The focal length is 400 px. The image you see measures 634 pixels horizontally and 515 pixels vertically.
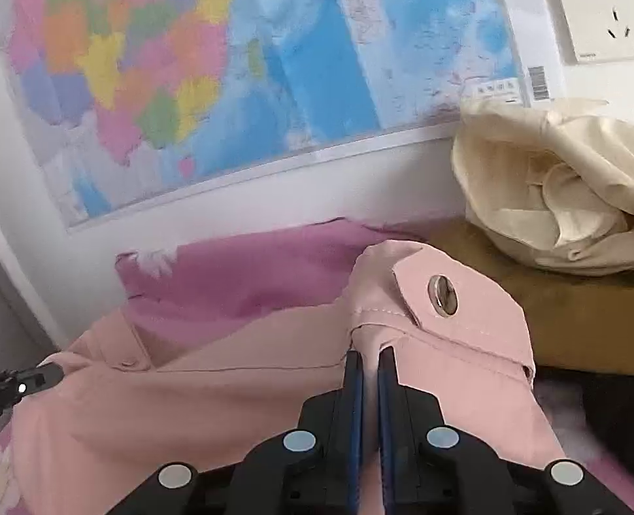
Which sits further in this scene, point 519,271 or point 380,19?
point 380,19

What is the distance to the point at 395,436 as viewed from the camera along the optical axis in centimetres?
7.8

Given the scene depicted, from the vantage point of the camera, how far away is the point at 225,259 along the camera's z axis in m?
0.577

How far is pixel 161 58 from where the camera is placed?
1.467ft

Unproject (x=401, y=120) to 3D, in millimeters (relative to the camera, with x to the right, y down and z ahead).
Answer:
(78, -131, 364)

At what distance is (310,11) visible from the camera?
322 mm

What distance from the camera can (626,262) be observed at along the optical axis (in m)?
0.182

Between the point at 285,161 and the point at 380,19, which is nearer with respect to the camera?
the point at 380,19

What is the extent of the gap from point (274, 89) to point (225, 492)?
403 mm

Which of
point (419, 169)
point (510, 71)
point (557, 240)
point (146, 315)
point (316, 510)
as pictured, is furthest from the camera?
point (146, 315)

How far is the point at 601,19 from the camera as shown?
20.7cm

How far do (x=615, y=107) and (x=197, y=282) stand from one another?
0.604 m

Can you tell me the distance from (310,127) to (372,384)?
1.164 feet

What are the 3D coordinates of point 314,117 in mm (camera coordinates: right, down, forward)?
(-5, -145, 404)

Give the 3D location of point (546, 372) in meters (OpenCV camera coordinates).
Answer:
(0.142, 0.073, 0.217)

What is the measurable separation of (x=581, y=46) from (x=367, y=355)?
294 mm

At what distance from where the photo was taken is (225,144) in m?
0.482

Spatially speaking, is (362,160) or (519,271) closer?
(519,271)

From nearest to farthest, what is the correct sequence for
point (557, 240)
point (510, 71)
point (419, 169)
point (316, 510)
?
1. point (316, 510)
2. point (557, 240)
3. point (510, 71)
4. point (419, 169)

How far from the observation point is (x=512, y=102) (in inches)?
11.72

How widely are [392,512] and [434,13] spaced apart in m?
0.334

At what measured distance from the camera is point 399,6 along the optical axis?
11.22 inches

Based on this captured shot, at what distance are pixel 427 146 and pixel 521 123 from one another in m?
0.129
